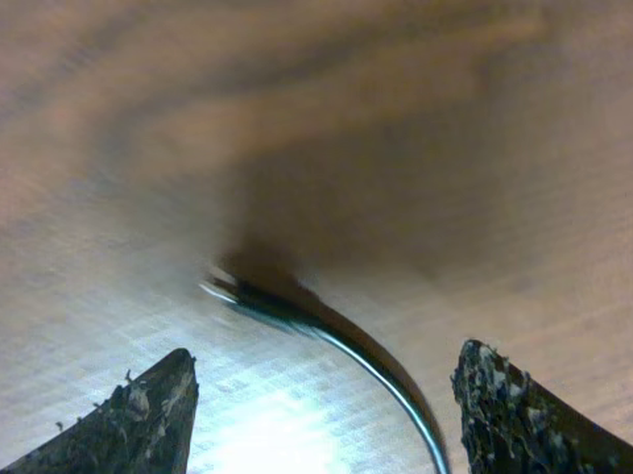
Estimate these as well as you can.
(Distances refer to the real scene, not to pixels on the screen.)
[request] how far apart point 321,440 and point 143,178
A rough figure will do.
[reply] roughly 9 cm
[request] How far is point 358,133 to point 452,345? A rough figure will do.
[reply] roughly 7 cm
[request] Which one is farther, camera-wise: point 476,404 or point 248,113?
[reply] point 248,113
